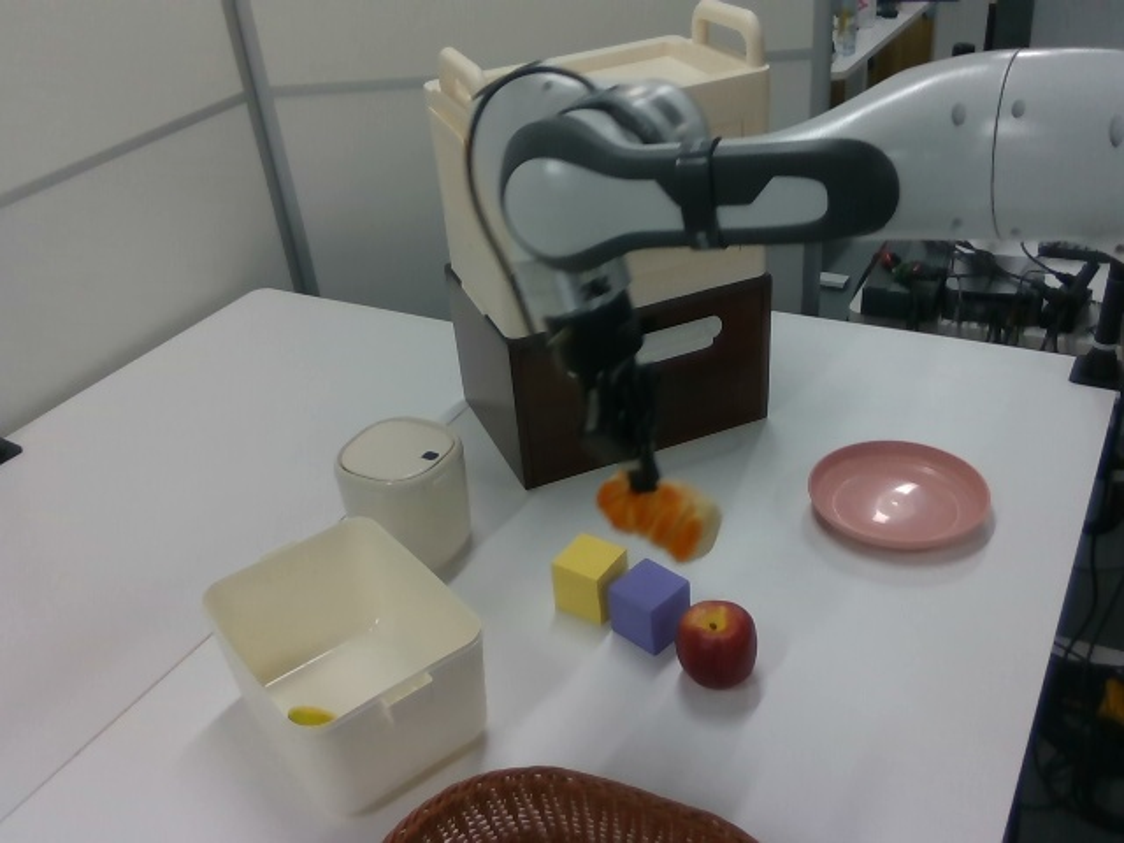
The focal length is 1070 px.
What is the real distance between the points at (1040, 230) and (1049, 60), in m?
0.094
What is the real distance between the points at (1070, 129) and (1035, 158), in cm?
2.2
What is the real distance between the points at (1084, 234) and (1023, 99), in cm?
8.9
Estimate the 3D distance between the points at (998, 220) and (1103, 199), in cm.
5.7
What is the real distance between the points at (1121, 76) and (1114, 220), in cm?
7.7
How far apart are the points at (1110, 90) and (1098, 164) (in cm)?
3.9
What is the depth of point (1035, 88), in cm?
58.9
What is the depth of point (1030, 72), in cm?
59.5
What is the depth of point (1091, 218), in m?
0.598
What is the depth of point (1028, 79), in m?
0.593
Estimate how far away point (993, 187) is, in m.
0.607
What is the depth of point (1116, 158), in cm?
57.0
